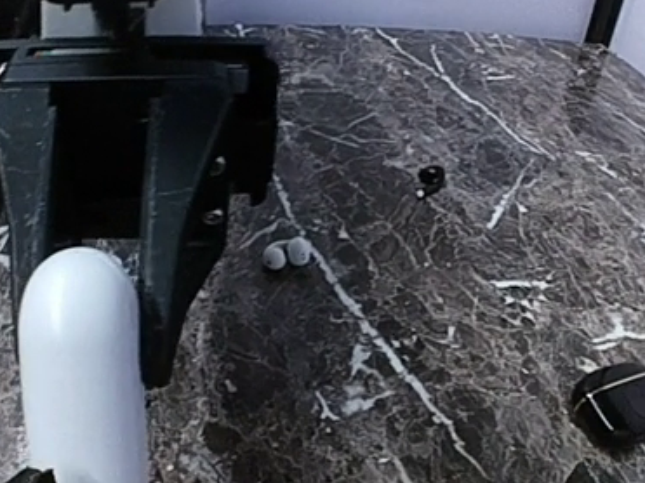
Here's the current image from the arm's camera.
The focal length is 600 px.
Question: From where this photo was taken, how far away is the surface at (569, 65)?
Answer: Approximately 0.660 meters.

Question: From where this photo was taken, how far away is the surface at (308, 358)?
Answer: Approximately 0.293 meters.

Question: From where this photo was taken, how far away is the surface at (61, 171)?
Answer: Approximately 0.155 meters.

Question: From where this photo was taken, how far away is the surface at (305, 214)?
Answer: Approximately 0.381 meters.

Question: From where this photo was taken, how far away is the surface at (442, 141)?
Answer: Approximately 0.472 meters.

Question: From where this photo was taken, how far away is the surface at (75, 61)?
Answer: Approximately 0.157 meters.

